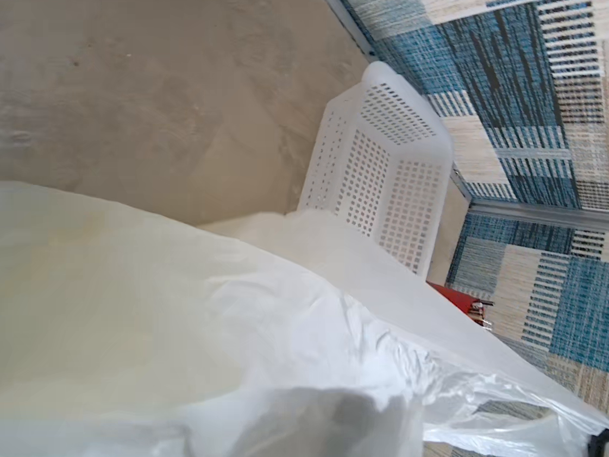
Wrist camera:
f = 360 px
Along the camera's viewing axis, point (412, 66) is 61.5 centimetres out.
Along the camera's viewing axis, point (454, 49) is 53.8 centimetres out.
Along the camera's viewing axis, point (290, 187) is 52.2 centimetres out.
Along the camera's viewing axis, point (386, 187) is 64.7 centimetres out.
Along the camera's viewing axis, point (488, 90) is 58.0 centimetres out.
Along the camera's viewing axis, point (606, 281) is 70.8 centimetres out.
